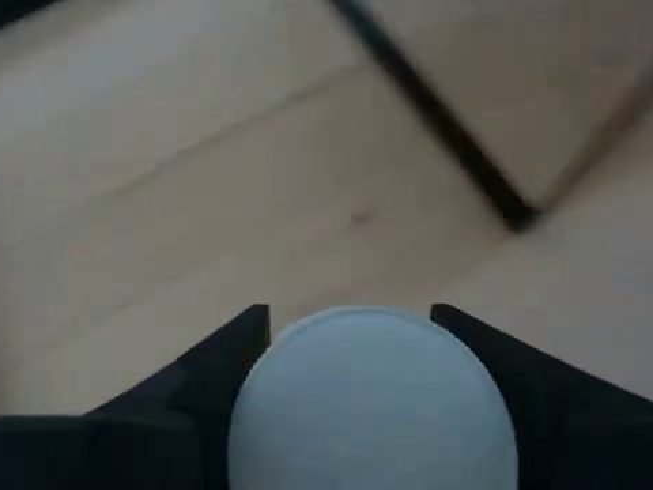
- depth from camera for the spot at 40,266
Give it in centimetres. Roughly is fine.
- ~15 centimetres
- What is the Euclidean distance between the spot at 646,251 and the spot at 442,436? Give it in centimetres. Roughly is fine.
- ~12 centimetres
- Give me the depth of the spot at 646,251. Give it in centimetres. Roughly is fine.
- ~14 centimetres
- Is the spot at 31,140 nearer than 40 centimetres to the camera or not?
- yes
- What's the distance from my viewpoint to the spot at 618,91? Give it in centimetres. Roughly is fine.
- ~16 centimetres
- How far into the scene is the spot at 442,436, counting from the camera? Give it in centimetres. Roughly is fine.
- ~6 centimetres
